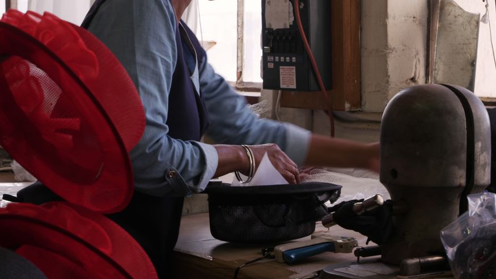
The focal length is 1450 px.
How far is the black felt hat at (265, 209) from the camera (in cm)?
294.3
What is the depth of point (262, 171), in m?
2.974
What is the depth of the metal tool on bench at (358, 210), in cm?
269.7
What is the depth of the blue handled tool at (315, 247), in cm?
285.5
